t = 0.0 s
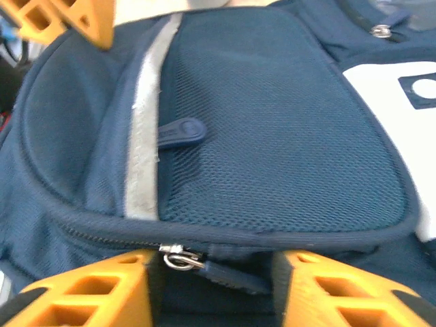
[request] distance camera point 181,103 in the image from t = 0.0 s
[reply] 11.3 cm
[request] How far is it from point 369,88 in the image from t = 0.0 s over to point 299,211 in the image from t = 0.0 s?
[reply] 11.1 cm
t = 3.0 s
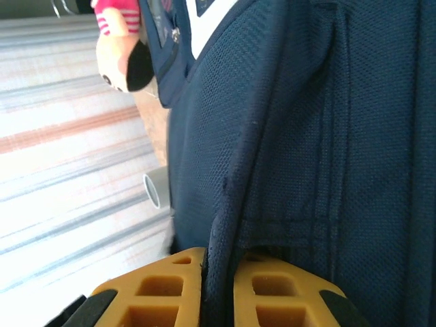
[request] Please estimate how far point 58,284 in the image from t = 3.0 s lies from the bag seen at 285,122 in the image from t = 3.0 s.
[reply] 70.9 cm
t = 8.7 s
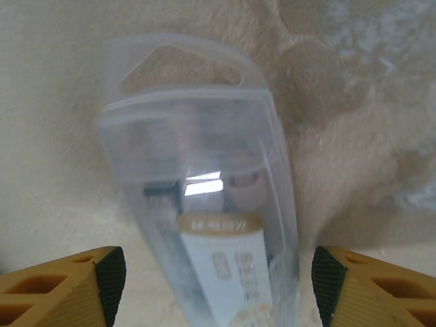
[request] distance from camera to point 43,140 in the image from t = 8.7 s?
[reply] 8.4 cm
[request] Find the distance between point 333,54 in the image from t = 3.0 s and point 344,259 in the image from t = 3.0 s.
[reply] 5.9 cm
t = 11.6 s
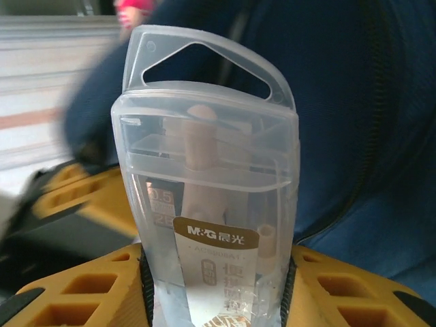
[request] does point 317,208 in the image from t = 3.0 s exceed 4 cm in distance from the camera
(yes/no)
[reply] yes
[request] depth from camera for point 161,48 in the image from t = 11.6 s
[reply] 6.9 cm
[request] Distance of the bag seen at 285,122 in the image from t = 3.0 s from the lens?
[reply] 7.6 cm
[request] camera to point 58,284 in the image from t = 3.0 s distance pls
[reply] 60.2 cm
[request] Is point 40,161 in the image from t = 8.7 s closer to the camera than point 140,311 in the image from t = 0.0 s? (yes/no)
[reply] no
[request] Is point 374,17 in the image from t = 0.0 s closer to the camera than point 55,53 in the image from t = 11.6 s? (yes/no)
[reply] yes
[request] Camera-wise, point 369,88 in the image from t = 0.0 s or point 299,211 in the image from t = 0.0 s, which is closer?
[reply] point 299,211 in the image from t = 0.0 s
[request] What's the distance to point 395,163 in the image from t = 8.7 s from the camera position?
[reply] 7.1 cm
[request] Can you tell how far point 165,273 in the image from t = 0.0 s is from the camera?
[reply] 8.9 cm
